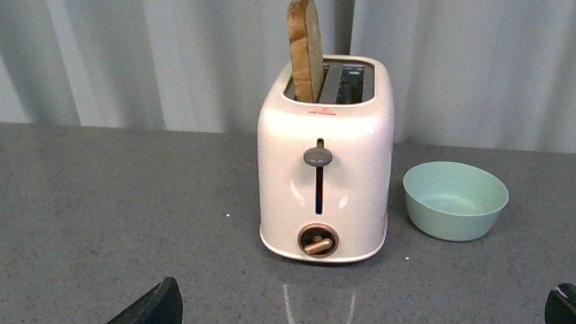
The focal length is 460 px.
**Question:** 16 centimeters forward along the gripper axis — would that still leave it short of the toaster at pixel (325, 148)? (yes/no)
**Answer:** Yes.

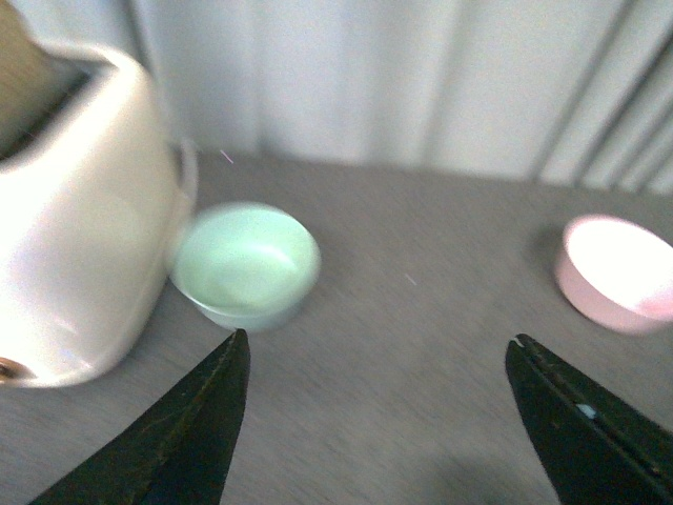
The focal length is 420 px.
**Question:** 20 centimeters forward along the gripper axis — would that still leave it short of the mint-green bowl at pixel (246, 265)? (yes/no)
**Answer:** Yes.

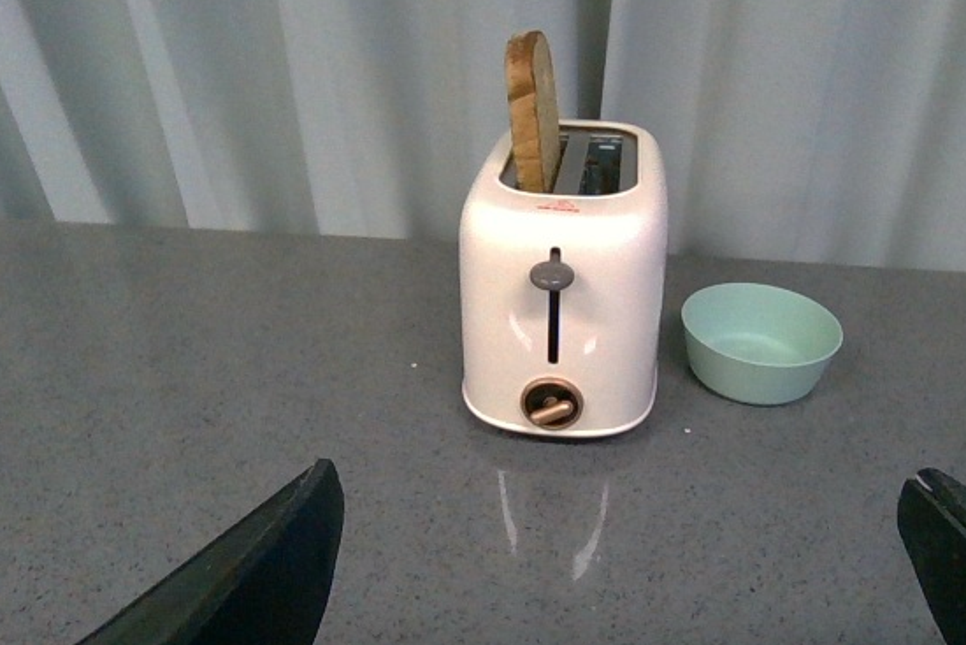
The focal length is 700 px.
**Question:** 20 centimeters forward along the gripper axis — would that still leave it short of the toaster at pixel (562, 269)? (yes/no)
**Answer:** Yes.

